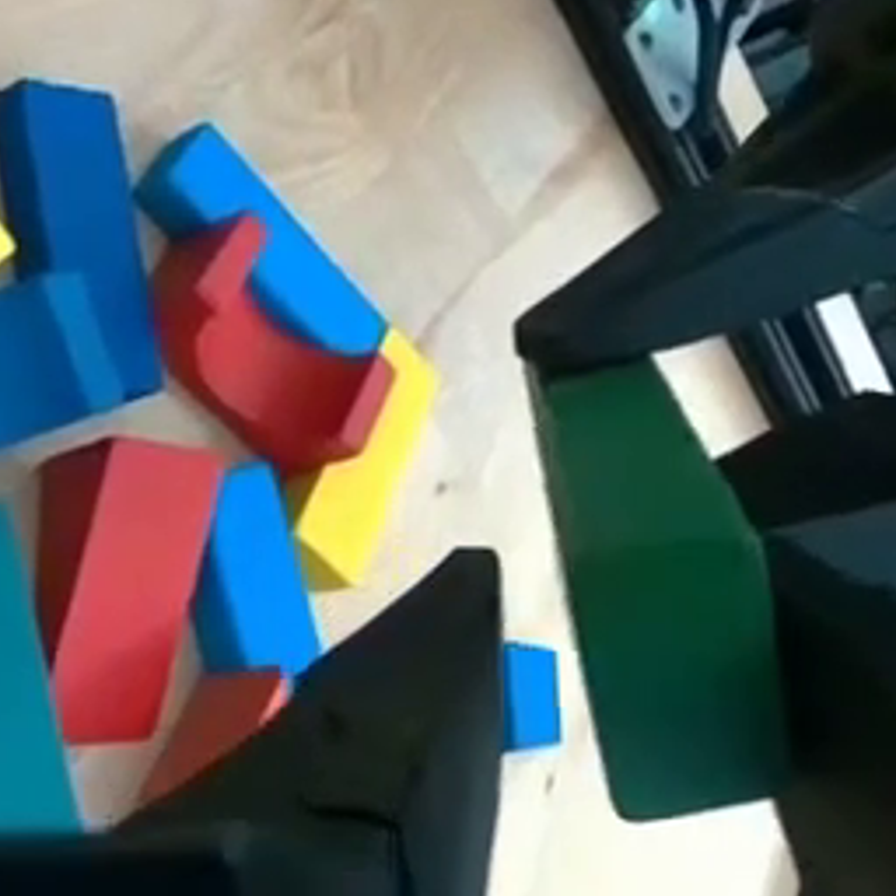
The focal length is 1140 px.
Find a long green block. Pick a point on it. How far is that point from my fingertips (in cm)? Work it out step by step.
Where the fingertips would meet: pixel (624, 583), depth ≈ 10.9 cm
Long green block: pixel (663, 561), depth ≈ 8.7 cm
Forward = object depth − fingertip depth = 8.7 − 10.9 = -2.2 cm
Right of the fingertips ≈ 0.1 cm
Down from the fingertips ≈ -0.5 cm
Distance = √(forward² + right² + down²) = √((-2.2)² + 0.1² + (-0.5)²) = 2.3 cm
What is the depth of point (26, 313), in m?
0.222
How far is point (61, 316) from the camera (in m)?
0.223
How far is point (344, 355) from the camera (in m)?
0.305
